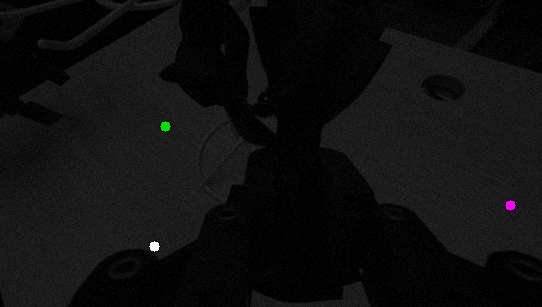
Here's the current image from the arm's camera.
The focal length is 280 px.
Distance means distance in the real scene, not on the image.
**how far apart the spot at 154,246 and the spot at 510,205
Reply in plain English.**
My estimate is 0.350 metres.

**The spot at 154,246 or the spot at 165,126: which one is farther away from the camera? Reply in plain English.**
The spot at 165,126, by depth.

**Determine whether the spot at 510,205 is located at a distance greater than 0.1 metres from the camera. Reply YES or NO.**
YES.

